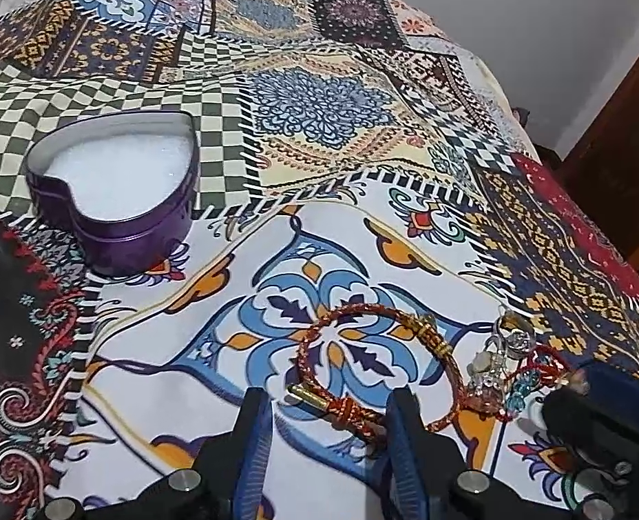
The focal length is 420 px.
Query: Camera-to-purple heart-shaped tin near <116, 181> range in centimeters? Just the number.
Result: 19.3
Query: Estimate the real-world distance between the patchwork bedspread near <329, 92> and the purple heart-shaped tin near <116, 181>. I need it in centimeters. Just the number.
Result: 21.6
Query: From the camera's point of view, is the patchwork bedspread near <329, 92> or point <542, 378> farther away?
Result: patchwork bedspread near <329, 92>
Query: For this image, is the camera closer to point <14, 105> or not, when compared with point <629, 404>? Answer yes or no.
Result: no
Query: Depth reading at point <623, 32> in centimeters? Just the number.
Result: 141.5
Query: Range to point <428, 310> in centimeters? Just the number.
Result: 17.2
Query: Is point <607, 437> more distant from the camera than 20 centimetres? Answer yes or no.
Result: no
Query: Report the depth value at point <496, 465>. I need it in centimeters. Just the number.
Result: 11.7
